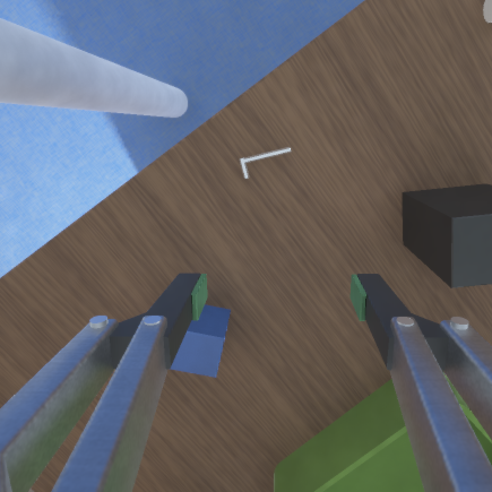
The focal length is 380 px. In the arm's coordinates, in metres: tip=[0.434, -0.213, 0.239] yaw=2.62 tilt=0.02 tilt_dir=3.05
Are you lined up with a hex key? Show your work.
Hex key: pixel (260, 156)
Spot straight below the gripper: (276, 203)
Offset right in the picture ~ -0.012 m
Offset up in the picture ~ 0.038 m
Picture right, in the arm's axes = (cos(yaw), sin(yaw)) = (cos(2.62), sin(2.62)) = (-0.867, 0.498)
Picture up, in the arm's axes = (-sin(yaw), cos(yaw)) = (-0.498, -0.867)
Move = offset right * picture right + offset up * picture up = -0.012 * (-0.867, 0.498) + 0.038 * (-0.498, -0.867) = (-0.009, -0.039) m
Goal = tip + move = (0.434, -0.213) + (-0.009, -0.039) = (0.425, -0.252) m
Distance to move = sqrt((-0.009)**2 + (-0.039)**2) = 0.040 m
Lined up (within 0.02 m)? 0.040 >= 0.02, so no
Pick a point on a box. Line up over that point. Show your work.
Box: pixel (485, 234)
Spot straight below the gripper: (276, 203)
Offset right in the picture ~ 0.120 m
Offset up in the picture ~ 0.000 m
Picture right, in the arm's axes = (cos(yaw), sin(yaw)) = (cos(2.62), sin(2.62)) = (-0.867, 0.498)
Picture up, in the arm's axes = (-sin(yaw), cos(yaw)) = (-0.498, -0.867)
Move = offset right * picture right + offset up * picture up = 0.120 * (-0.867, 0.498) + 0.000 * (-0.498, -0.867) = (-0.104, 0.060) m
Goal = tip + move = (0.434, -0.213) + (-0.104, 0.060) = (0.330, -0.153) m
Distance to move = sqrt((-0.104)**2 + 0.060**2) = 0.120 m
Already lined up (within 0.02 m)? 0.120 >= 0.02, so no
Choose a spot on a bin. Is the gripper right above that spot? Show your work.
Bin: pixel (363, 442)
Spot straight below the gripper: (276, 203)
Offset right in the picture ~ 0.071 m
Offset up in the picture ~ -0.192 m
Picture right, in the arm's axes = (cos(yaw), sin(yaw)) = (cos(2.62), sin(2.62)) = (-0.867, 0.498)
Picture up, in the arm's axes = (-sin(yaw), cos(yaw)) = (-0.498, -0.867)
Move = offset right * picture right + offset up * picture up = 0.071 * (-0.867, 0.498) + (-0.192) * (-0.498, -0.867) = (0.034, 0.202) m
Goal = tip + move = (0.434, -0.213) + (0.034, 0.202) = (0.468, -0.011) m
Distance to move = sqrt(0.034**2 + 0.202**2) = 0.205 m
Lined up (within 0.02 m)? 0.205 >= 0.02, so no
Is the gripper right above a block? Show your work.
Block: pixel (204, 343)
Spot straight below the gripper: (276, 203)
Offset right in the picture ~ -0.054 m
Offset up in the picture ~ -0.095 m
Picture right, in the arm's axes = (cos(yaw), sin(yaw)) = (cos(2.62), sin(2.62)) = (-0.867, 0.498)
Picture up, in the arm's axes = (-sin(yaw), cos(yaw)) = (-0.498, -0.867)
Move = offset right * picture right + offset up * picture up = -0.054 * (-0.867, 0.498) + (-0.095) * (-0.498, -0.867) = (0.094, 0.055) m
Goal = tip + move = (0.434, -0.213) + (0.094, 0.055) = (0.528, -0.158) m
Distance to move = sqrt(0.094**2 + 0.055**2) = 0.109 m
Lined up (within 0.02 m)? 0.109 >= 0.02, so no
